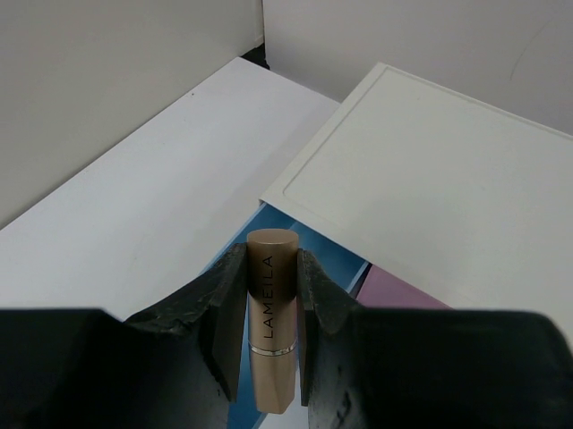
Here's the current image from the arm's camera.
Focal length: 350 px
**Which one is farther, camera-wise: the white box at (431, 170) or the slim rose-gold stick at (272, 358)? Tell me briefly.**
The white box is more distant.

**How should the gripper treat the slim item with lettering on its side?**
Hold it firmly enough not to drop it, but without squeezing hard.

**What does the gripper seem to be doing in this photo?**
It seems to be picking up or putting down a slim tube-like item near an open compartment.

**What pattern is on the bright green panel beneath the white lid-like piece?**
The panel is blue, not green, and plain.

